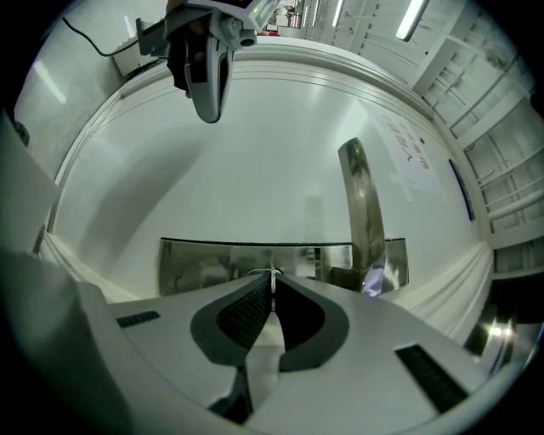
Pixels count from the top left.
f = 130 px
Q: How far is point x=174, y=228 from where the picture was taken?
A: about 138 millimetres
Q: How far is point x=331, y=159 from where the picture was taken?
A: about 181 millimetres
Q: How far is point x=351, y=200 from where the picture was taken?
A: about 98 millimetres
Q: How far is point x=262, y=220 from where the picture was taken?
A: about 148 millimetres
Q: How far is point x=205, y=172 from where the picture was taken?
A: about 163 millimetres
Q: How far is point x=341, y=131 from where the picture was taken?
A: about 205 millimetres
